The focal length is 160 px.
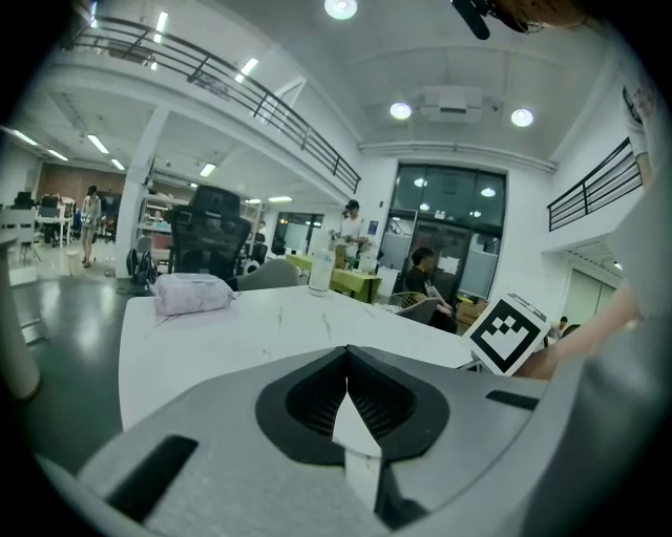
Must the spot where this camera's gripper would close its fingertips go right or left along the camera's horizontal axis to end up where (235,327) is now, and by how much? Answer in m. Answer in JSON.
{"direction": "left", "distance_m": 0.226}

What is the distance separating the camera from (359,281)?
1.591 m

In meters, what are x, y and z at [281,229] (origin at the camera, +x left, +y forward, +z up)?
(2.883, 7.301, 1.944)

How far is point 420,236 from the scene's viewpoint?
183.37 inches

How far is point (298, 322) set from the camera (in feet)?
1.256

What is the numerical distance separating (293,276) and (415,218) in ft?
15.514

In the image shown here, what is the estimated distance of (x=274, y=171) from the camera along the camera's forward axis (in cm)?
316.2

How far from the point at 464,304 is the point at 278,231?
7.866 meters

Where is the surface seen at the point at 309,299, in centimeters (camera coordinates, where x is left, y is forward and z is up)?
(12.0, 57.7, -11.3)

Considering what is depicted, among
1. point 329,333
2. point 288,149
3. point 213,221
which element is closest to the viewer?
point 329,333

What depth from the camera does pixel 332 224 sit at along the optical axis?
5973mm

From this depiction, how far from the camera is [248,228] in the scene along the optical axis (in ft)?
3.309

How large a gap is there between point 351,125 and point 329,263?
5.730 m

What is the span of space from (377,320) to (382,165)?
6059mm

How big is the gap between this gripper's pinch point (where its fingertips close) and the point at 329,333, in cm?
28.3

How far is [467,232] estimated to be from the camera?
3.946 meters

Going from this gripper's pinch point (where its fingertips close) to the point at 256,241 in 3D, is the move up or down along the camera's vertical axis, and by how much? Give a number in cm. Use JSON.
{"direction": "up", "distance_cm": 62.2}

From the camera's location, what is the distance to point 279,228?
7.343 metres

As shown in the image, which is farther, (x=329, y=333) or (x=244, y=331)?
(x=329, y=333)

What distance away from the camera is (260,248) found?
310.9 cm

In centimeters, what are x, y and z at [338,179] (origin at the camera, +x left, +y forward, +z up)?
(9.1, 458.7, 280.3)

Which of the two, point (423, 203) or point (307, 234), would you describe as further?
point (307, 234)

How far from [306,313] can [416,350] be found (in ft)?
1.043

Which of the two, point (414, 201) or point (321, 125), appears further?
point (414, 201)

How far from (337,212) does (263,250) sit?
3598 mm

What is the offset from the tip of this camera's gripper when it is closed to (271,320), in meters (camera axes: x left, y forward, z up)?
(0.177, 0.246, -0.071)

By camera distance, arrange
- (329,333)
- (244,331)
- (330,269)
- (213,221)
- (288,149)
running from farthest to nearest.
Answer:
1. (288,149)
2. (213,221)
3. (330,269)
4. (329,333)
5. (244,331)
